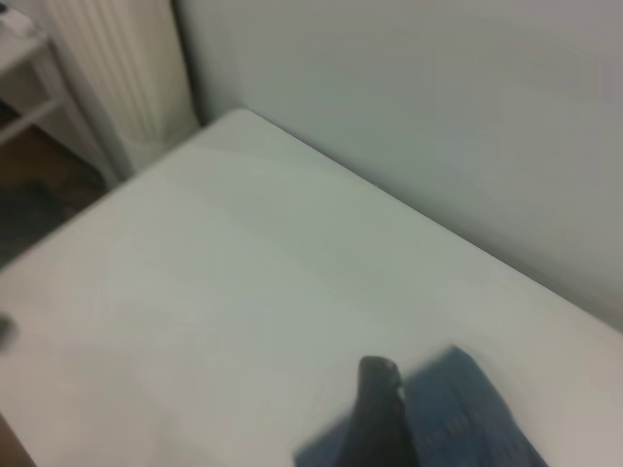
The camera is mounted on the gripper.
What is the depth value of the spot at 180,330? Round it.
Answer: Approx. 32 inches
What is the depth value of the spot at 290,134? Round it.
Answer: Approx. 40 inches
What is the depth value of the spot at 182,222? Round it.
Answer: Approx. 37 inches
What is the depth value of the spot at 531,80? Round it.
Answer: Approx. 24 inches
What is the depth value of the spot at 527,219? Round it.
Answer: Approx. 30 inches
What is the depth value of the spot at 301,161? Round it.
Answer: Approx. 39 inches
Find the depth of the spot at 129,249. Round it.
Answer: Approx. 36 inches
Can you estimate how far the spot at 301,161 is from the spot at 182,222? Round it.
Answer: Approx. 9 inches
